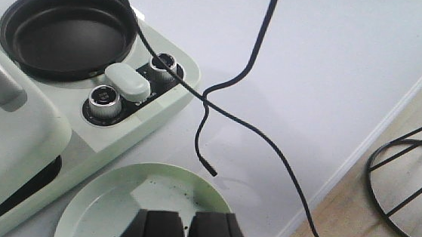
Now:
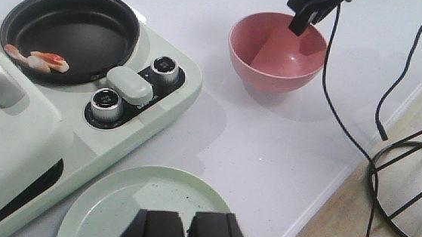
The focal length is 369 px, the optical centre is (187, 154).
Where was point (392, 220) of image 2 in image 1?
[390, 217]
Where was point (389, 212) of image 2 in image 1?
[387, 209]
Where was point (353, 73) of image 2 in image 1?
[351, 71]
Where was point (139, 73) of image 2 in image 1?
[137, 70]
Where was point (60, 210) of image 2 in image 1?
[59, 207]
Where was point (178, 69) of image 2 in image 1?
[176, 66]
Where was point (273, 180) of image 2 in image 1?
[271, 178]
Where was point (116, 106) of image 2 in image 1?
[114, 103]
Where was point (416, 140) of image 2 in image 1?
[413, 137]
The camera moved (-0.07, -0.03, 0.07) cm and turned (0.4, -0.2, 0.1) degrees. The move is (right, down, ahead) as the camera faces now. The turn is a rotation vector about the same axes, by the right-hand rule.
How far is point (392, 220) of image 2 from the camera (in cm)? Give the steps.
Match in image 1: (390, 217)
Lens distortion: small
With the camera's turn undone = (390, 217) rotated by (-0.4, 0.2, -0.1) degrees = (392, 219)
Parallax in y = 219 - 220 = -1 px, too small to triangulate
Depth: about 129.2 cm
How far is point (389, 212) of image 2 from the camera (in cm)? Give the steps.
Match in image 1: (387, 209)
Lens distortion: small
With the camera's turn undone = (387, 209) rotated by (-0.4, 0.2, -0.1) degrees = (389, 211)
Parallax in y = 211 - 212 = -1 px, too small to triangulate
Depth: about 130.5 cm
